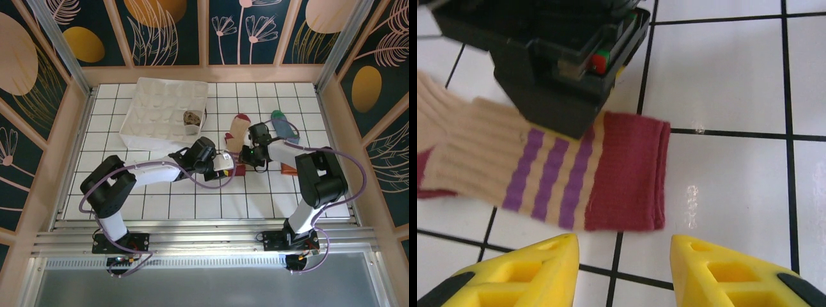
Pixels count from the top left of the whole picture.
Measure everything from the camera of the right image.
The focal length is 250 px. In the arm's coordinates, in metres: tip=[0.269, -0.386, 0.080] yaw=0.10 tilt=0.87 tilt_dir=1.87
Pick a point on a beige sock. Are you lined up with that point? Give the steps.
Beige sock: at (577, 179)
Where the gripper would land if it went straight down: (648, 251)
Error right in the picture: about -0.049 m
Error up in the picture: about 0.048 m
Picture right, in the arm's axes = (cos(yaw), sin(yaw)) = (cos(0.10), sin(0.10)) = (0.995, 0.100)
Picture up, in the arm's axes = (-sin(yaw), cos(yaw)) = (-0.100, 0.995)
Move = error right * picture right + error up * picture up = -0.049 * (0.995, 0.100) + 0.048 * (-0.100, 0.995) = (-0.054, 0.043) m
Goal = tip + move = (0.269, -0.386) + (-0.054, 0.043) = (0.215, -0.343) m
Length of the move = sqrt((-0.054)^2 + 0.043^2) = 0.069 m
Lined up (within 0.02 m)? 0.069 >= 0.02, so no
